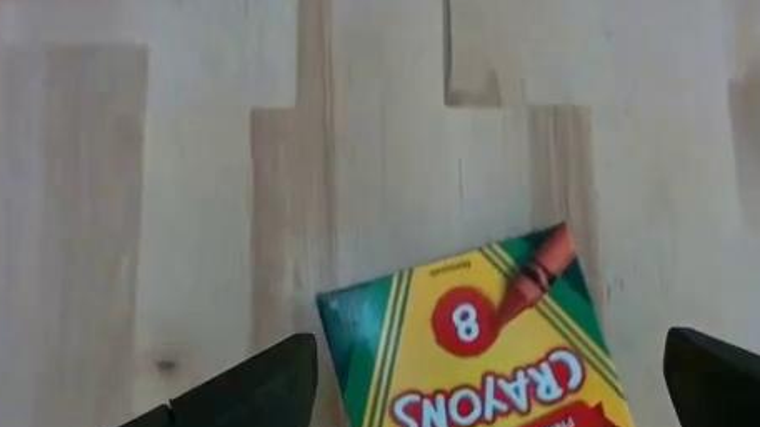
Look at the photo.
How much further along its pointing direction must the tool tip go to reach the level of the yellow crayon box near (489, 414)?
2.2 cm

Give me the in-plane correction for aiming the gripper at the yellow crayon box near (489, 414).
left: 0.1 cm, down: 2.8 cm

